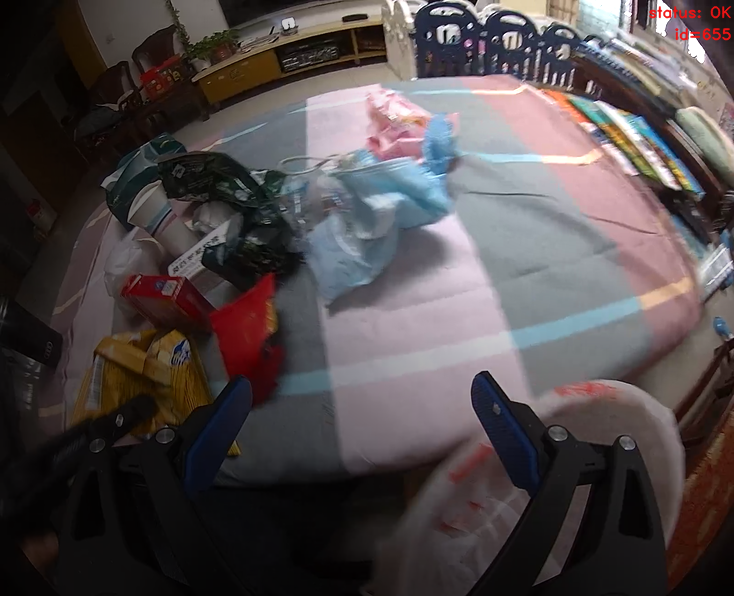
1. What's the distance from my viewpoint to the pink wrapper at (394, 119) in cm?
24.4 cm
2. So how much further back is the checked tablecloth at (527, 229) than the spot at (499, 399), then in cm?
12.9 cm
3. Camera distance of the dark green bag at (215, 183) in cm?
23.6 cm
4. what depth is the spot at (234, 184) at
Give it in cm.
22.7 cm
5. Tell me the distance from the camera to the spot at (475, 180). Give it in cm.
25.1 cm
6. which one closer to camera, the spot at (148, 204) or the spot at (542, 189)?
the spot at (148, 204)
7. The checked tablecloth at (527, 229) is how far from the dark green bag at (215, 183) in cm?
29.9 cm
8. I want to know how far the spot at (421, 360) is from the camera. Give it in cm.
18.5 cm
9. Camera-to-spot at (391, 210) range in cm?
16.7 cm
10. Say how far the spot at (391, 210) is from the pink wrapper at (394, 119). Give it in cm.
14.9 cm
